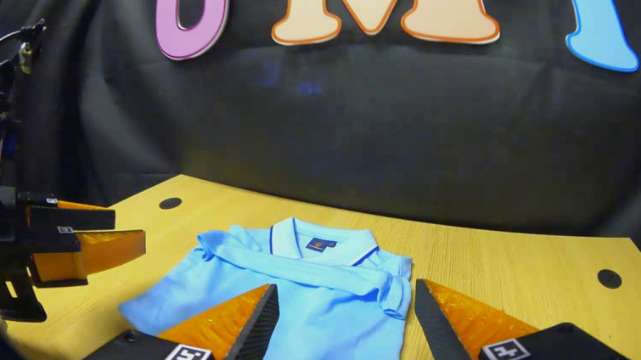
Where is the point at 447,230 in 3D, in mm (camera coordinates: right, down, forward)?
(221, 104, 436)

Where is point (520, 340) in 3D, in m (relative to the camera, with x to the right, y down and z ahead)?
(0.068, 0.067, 0.060)

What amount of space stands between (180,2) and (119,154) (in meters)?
0.531

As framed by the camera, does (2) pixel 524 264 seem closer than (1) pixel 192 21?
Yes

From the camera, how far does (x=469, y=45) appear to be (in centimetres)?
30.8

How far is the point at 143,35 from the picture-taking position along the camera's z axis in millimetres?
480

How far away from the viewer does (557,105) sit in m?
0.284

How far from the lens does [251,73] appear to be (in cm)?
44.6

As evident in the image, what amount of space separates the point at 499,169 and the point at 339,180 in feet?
0.929

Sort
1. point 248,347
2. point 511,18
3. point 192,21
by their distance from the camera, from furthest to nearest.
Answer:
point 192,21
point 511,18
point 248,347

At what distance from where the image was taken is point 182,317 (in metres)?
0.259

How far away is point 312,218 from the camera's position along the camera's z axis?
0.502 m

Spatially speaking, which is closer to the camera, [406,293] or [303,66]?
[406,293]

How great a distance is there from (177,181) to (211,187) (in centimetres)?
12.9

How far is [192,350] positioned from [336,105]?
41.7cm

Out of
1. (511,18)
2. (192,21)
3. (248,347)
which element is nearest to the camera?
(248,347)

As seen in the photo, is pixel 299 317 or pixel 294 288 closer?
pixel 299 317

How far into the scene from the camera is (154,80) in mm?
527

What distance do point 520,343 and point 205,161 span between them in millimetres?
641

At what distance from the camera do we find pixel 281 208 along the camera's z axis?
0.538 meters

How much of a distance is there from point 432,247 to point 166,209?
52.8 centimetres

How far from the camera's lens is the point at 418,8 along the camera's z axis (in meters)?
0.310

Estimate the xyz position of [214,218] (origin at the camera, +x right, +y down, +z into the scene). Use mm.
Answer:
(-207, 85, 496)
